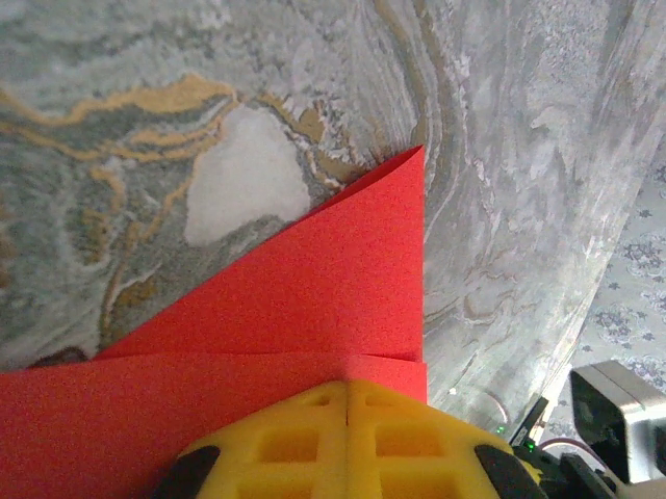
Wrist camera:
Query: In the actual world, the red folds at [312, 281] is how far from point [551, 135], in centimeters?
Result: Close to 12.4 cm.
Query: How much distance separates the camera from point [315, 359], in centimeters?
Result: 7.8 cm or so.
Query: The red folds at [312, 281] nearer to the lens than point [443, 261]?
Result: yes
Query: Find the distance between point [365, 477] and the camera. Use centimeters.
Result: The camera is 5.5 cm from point [365, 477].
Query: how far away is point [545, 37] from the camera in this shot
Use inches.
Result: Close to 4.5 in.
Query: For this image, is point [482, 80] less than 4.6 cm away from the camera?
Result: no
